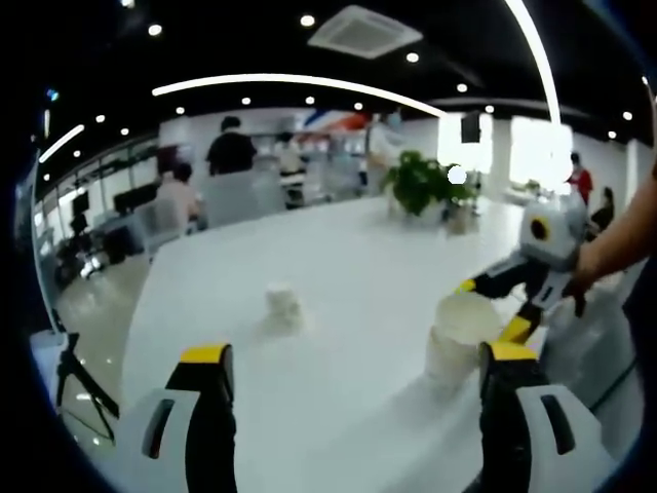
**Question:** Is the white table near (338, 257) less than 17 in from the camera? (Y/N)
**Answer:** N

